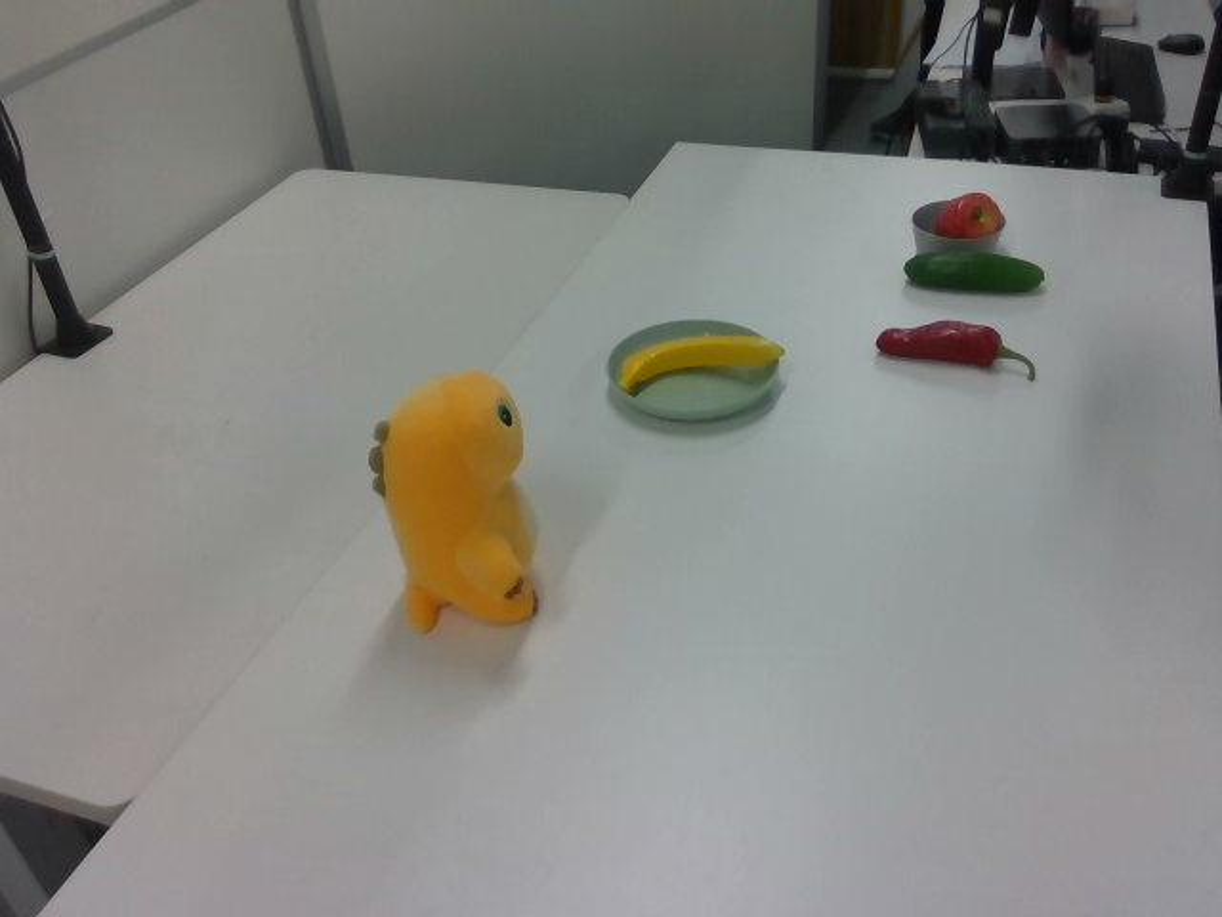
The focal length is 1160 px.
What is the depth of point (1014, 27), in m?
1.17
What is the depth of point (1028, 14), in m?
1.16
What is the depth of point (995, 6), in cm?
106.9
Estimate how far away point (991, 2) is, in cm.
106.2
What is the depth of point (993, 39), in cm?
108.7
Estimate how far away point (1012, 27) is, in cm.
116.8
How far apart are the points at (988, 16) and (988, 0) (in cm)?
2.1
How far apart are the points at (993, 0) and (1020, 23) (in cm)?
12.2
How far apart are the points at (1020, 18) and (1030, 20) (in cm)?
1.0
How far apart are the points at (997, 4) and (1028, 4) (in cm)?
11.5
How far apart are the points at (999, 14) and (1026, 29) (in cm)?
10.3
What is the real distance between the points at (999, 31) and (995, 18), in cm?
1.5
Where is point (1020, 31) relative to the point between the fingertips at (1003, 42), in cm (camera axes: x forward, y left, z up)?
2.8, -2.7, 2.2
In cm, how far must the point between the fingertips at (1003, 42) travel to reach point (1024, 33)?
4.5
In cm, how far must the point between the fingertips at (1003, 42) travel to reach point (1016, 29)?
4.5
